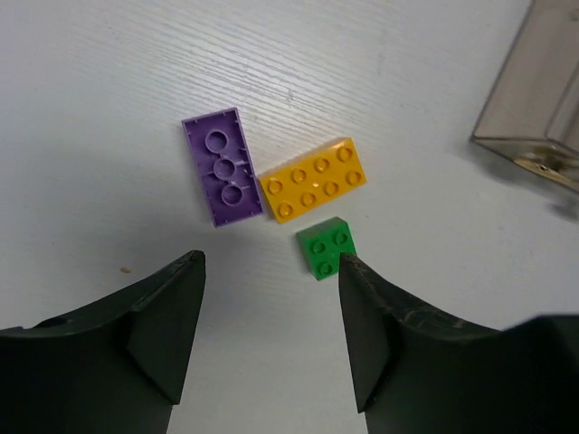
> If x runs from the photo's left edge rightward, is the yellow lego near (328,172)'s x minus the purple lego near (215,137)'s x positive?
yes
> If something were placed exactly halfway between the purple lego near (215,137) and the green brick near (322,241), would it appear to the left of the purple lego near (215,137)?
no
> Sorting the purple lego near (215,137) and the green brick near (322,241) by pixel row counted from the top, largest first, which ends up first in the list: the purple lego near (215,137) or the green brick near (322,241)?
the green brick
